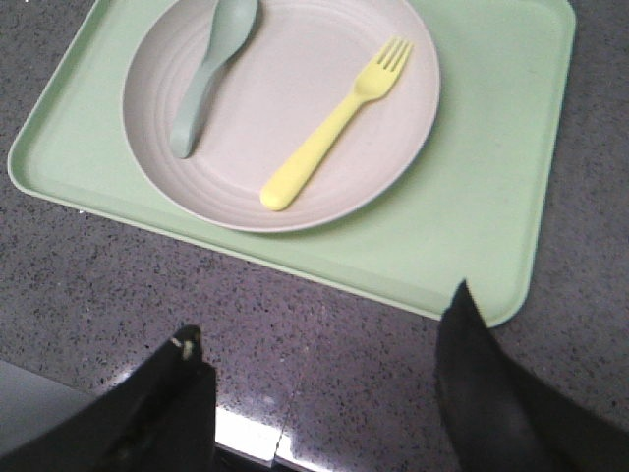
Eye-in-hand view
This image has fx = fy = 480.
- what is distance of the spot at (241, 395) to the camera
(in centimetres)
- The camera is 30.1 cm from the spot at (241, 395).
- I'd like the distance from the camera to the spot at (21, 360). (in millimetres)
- I'd estimate 326 mm.
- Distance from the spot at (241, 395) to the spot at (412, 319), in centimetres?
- I get 11.7 cm.
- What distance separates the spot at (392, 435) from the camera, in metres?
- 0.283 m or so.
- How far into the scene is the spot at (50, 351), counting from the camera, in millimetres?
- 326 mm from the camera.
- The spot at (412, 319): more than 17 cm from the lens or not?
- yes
